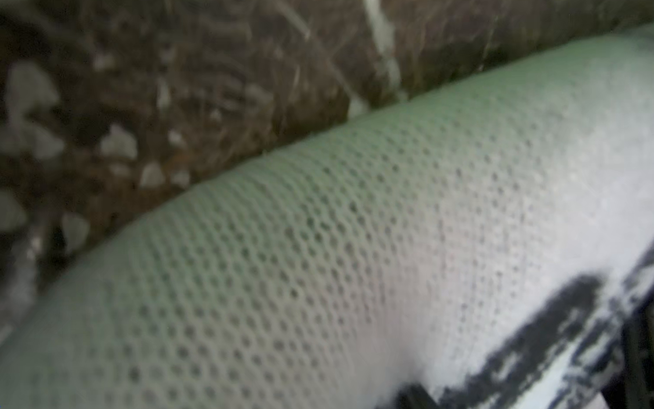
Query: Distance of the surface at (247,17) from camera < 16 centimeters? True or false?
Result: True
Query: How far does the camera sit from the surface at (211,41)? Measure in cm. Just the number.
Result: 6.2
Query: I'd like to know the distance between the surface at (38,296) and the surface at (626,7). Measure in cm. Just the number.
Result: 21.8
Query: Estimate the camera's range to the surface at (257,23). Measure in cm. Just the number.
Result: 6.6
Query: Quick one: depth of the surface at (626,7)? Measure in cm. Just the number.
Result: 13.1
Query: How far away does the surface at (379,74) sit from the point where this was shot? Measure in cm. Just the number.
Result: 8.6
